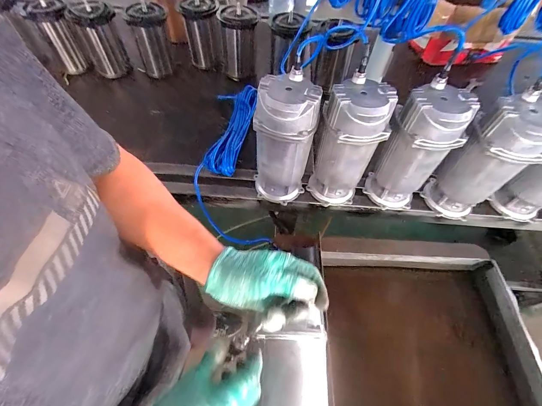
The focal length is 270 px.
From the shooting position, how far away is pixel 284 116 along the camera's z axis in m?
0.513

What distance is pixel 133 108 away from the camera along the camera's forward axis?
3.475 feet

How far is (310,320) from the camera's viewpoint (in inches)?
18.05

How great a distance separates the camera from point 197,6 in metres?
0.964

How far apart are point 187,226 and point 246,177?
0.439 metres

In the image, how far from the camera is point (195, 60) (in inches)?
42.29

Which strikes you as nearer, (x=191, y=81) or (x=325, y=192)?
(x=325, y=192)

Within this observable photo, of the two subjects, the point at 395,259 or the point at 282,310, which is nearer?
the point at 282,310

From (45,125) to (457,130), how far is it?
61.8cm

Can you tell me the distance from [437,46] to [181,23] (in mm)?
1033

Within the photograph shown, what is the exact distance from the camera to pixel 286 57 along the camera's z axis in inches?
39.64

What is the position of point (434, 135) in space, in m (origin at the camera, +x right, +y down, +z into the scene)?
(0.321, -0.133, 0.537)

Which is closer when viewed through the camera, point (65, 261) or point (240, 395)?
point (65, 261)

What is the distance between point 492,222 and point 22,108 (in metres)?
1.001

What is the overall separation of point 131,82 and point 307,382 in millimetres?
1147

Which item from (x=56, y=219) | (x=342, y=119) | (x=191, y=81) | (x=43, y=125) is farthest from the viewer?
(x=191, y=81)

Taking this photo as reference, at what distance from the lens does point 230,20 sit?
0.917 m

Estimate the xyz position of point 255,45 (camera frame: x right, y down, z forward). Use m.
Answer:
(-0.063, -0.640, 1.105)

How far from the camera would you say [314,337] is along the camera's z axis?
1.441 feet

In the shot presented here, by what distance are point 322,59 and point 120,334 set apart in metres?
1.084

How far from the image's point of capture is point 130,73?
1.052 m

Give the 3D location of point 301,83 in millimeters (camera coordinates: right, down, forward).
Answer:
(58, -232, 530)

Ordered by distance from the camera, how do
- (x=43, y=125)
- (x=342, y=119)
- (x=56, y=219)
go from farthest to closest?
1. (x=342, y=119)
2. (x=43, y=125)
3. (x=56, y=219)
